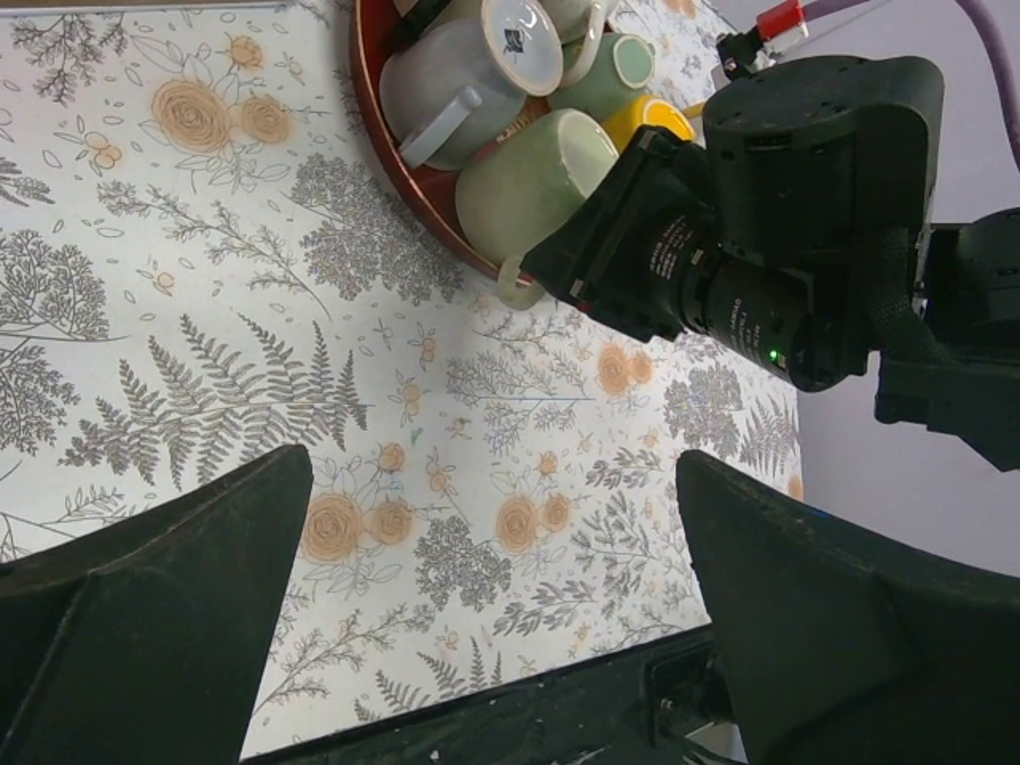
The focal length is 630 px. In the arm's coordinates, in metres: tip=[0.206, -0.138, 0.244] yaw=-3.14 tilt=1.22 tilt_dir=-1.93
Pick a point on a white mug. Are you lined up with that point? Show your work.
White mug: at (431, 98)
Spot straight below the gripper: (184, 487)
Gap right in the image ≈ 0.101 m
Gap up in the image ≈ 0.239 m
Image right, in the arm's axes = (cos(yaw), sin(yaw)) = (cos(-3.14), sin(-3.14)) = (-1.000, -0.002)
Image up, in the arm's axes = (-sin(yaw), cos(yaw)) = (0.002, -1.000)
Move = gap right * image right + gap up * image up = 0.101 * (-1.000, -0.002) + 0.239 * (0.002, -1.000) = (-0.101, -0.239) m
Target = tip + move = (0.206, -0.138) + (-0.101, -0.239) = (0.105, -0.377) m
Length of the move = sqrt((-0.101)^2 + (-0.239)^2) = 0.259 m
Lined up (within 0.02 m)? 0.259 >= 0.02, so no
